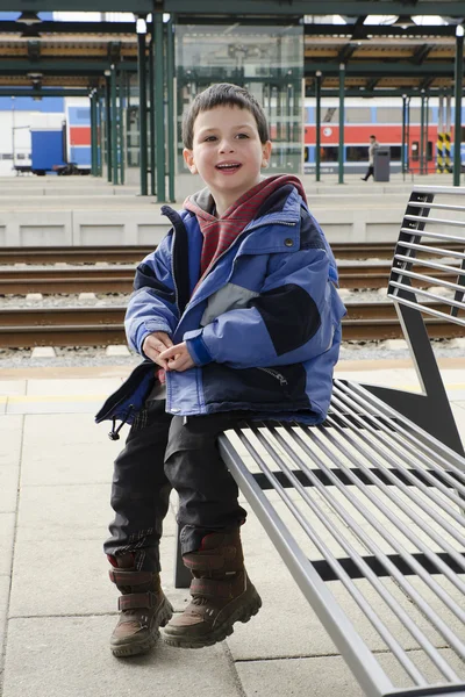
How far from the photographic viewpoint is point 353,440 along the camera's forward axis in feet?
8.04

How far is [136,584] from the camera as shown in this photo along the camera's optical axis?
2541mm

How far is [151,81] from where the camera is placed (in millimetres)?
20500

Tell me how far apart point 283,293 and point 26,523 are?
1.43 m

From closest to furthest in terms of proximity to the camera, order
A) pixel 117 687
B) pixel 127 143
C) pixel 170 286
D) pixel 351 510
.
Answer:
pixel 117 687 < pixel 170 286 < pixel 351 510 < pixel 127 143

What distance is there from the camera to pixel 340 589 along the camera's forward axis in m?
2.88

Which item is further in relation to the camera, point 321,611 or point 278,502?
point 278,502

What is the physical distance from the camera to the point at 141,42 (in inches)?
784

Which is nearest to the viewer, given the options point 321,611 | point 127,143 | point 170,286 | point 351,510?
point 321,611

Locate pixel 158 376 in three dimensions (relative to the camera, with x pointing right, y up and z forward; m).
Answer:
(-0.19, -0.07, 2.64)

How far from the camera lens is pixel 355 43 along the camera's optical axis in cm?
2325

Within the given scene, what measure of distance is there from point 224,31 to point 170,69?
118 cm

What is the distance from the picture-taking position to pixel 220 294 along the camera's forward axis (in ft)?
8.29

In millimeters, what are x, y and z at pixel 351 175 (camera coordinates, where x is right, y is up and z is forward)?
(5527, 8007, 47562)

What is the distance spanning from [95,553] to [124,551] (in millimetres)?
613

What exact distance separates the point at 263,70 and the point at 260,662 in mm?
16371

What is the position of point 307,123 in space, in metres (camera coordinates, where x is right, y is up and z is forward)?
(3.27, 9.81, 44.72)

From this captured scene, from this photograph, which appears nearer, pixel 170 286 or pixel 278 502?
pixel 170 286

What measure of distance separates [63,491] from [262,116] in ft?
5.46

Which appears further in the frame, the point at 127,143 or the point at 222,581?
the point at 127,143

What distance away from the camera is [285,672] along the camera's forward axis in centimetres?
239

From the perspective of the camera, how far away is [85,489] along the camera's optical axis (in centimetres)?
375

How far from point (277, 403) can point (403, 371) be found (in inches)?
139
